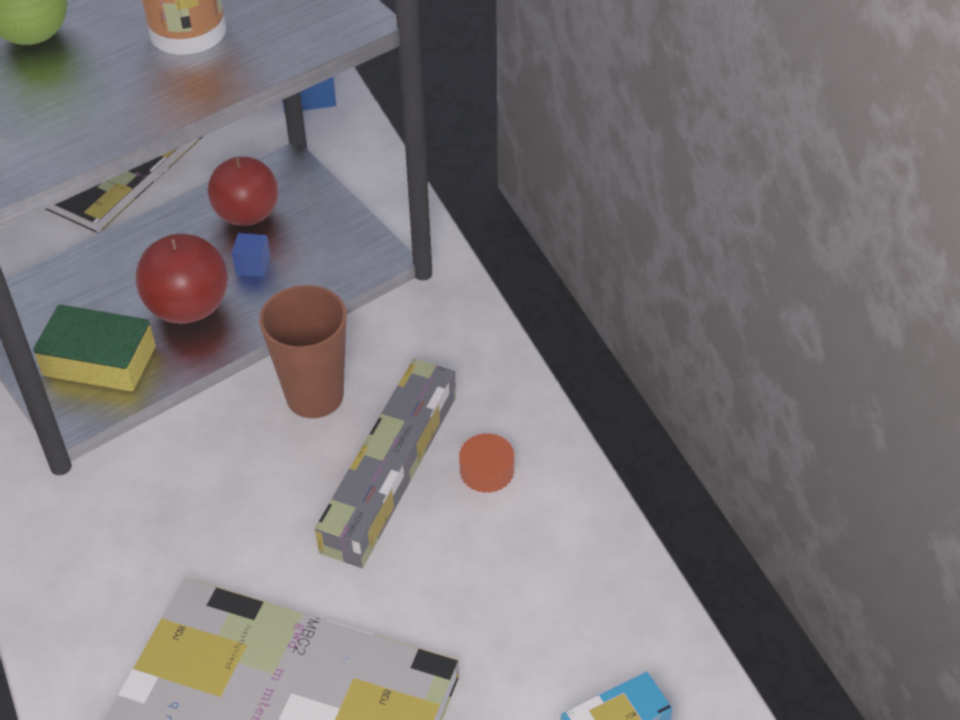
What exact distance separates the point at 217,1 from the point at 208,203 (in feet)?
1.091

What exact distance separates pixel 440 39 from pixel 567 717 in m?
1.828

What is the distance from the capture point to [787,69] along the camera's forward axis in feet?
4.923

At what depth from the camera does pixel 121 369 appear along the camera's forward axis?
1.332 meters

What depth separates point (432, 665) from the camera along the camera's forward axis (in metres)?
1.156

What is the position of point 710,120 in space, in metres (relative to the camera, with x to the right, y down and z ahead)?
(0.258, -0.268, 1.690)

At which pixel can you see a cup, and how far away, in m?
(311, 365), 1.285 m

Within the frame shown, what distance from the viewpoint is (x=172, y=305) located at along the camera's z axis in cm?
136.0

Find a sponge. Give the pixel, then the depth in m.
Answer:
(95, 347), 1.340 m

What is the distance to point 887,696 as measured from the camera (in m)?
1.752

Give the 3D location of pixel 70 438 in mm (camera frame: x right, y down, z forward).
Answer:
(-358, 69, 1320)

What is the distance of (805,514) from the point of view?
5.891 ft

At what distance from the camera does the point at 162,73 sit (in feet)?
3.971

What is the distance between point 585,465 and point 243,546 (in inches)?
11.83

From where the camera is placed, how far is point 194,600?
1197 mm

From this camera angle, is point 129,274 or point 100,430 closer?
point 100,430

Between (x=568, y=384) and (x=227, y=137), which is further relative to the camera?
(x=568, y=384)

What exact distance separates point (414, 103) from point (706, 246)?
610mm

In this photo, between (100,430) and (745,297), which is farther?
(745,297)
